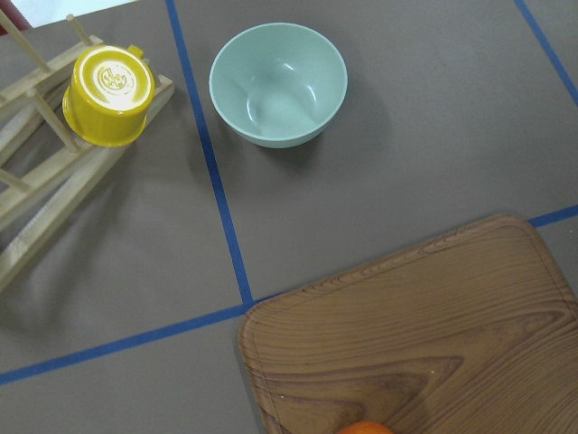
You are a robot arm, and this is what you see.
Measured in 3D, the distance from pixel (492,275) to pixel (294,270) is 16.6 cm.
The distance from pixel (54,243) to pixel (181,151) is 13.7 cm.
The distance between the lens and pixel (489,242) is 35.9 cm.
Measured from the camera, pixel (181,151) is 38.9 cm away.
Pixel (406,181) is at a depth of 38.1 cm.
